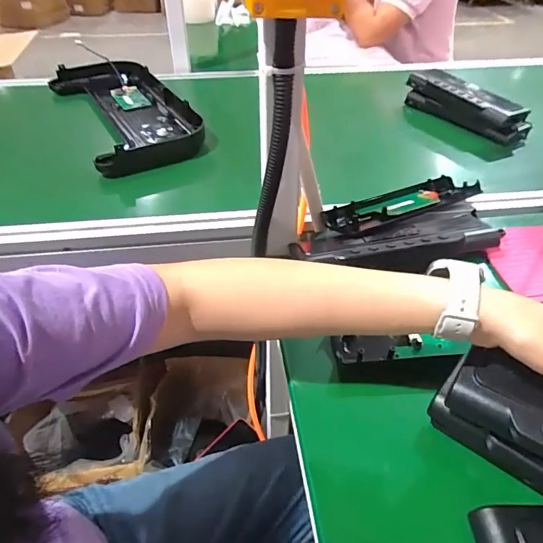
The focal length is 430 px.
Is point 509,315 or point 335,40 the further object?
point 335,40

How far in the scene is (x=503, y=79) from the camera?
1120mm

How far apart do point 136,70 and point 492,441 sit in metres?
1.038

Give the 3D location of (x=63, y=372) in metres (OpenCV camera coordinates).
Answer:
(-0.141, 0.069, 0.292)

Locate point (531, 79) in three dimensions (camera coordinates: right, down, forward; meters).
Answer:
(0.667, -0.490, 1.104)

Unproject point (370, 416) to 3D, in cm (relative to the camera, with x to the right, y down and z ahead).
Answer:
(8.9, 13.0, 38.7)

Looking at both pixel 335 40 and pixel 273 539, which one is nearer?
pixel 273 539

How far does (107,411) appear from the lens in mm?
1162

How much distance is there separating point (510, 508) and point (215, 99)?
3.524 feet

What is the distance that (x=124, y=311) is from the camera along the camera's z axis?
0.304 m

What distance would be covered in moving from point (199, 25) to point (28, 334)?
5.056 ft

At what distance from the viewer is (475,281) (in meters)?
0.313

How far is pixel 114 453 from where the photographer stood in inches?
40.30

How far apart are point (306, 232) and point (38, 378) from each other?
411 mm

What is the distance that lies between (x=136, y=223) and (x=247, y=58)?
78.2cm

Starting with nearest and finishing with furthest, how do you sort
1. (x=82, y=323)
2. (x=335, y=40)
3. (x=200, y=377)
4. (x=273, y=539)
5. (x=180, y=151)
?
(x=82, y=323) < (x=273, y=539) < (x=180, y=151) < (x=200, y=377) < (x=335, y=40)

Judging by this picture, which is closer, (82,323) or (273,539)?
(82,323)

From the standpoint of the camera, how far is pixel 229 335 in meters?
0.364

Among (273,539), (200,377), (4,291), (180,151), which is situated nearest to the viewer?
(4,291)

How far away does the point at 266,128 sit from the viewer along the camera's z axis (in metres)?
0.467

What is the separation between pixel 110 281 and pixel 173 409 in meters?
0.908

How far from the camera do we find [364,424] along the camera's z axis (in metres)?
0.383

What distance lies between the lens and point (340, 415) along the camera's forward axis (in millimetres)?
390
